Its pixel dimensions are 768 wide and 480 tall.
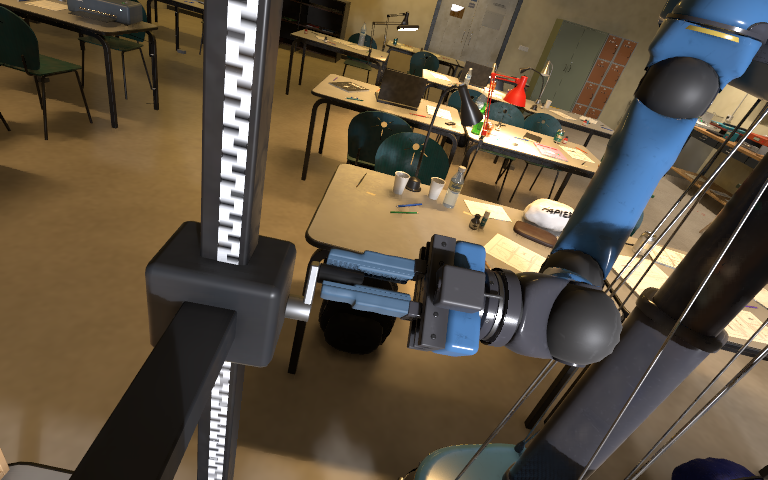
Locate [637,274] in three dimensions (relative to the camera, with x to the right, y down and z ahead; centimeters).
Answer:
(110.8, 15.1, 177.7)

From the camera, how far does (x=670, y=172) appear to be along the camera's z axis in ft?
23.320

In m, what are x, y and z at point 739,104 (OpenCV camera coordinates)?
(5.715, -2.178, 6.534)

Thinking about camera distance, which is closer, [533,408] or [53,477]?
[53,477]

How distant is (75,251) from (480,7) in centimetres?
823.6

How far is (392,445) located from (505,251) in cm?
91.4

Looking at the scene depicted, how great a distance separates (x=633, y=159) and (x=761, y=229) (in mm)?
334

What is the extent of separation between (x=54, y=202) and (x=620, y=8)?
9421 mm

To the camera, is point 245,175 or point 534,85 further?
point 534,85

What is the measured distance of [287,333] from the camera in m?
1.996

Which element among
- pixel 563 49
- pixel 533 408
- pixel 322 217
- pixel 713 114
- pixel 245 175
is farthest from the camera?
pixel 563 49

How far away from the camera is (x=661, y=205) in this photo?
17.881 feet

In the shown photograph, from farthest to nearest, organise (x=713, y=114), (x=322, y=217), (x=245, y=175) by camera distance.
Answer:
1. (x=713, y=114)
2. (x=322, y=217)
3. (x=245, y=175)

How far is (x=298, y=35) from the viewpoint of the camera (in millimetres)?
5033

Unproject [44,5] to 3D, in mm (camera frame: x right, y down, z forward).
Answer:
(-2624, -1813, 3142)

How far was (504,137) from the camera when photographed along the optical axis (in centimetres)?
330.5

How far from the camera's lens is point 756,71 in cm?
71.5

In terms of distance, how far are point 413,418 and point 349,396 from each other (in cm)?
29.5

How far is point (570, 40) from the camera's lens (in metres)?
7.717

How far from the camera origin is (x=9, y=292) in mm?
1796

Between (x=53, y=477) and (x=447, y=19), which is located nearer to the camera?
(x=53, y=477)

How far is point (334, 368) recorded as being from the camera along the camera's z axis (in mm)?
1891

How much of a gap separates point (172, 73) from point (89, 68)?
0.843 metres
